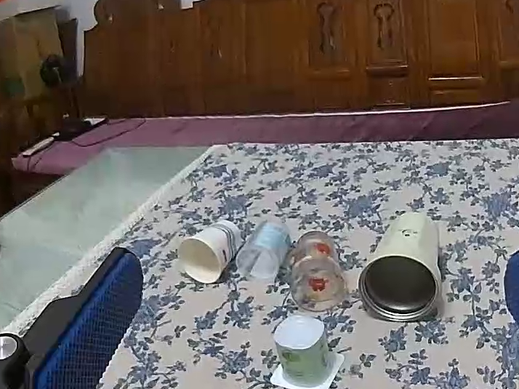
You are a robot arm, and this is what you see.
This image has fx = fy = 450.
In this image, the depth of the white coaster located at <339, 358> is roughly 43.5cm.
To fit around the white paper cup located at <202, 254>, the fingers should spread 6.3cm.
